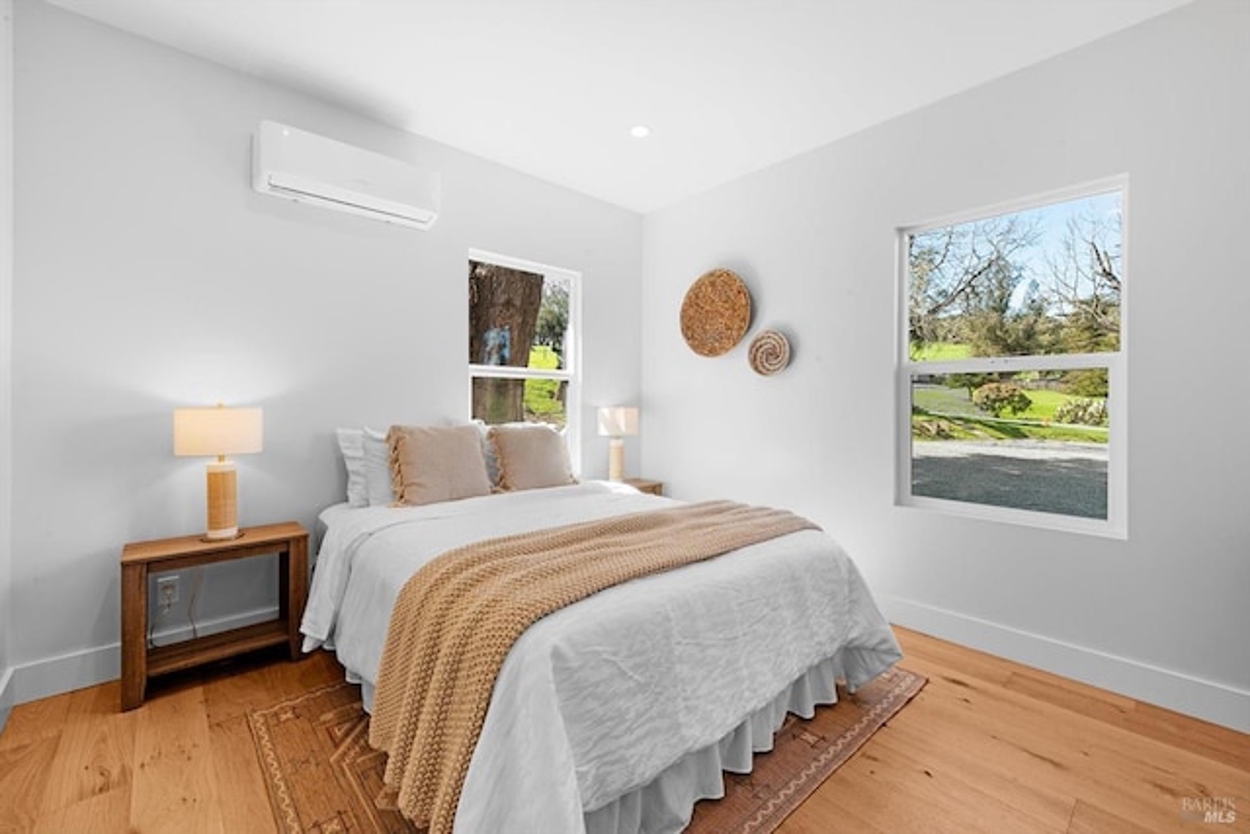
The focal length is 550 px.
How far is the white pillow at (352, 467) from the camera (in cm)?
275.9
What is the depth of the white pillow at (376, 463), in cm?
272.7
